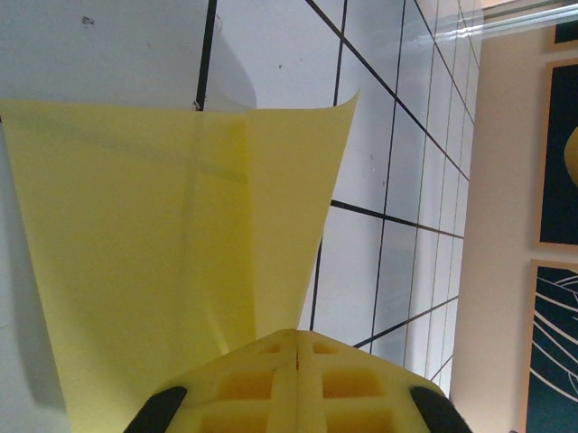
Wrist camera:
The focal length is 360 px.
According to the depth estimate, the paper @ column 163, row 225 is 12.2 centimetres from the camera.
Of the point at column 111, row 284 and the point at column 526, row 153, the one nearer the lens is the point at column 111, row 284.
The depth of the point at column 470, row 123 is 59.6 centimetres.
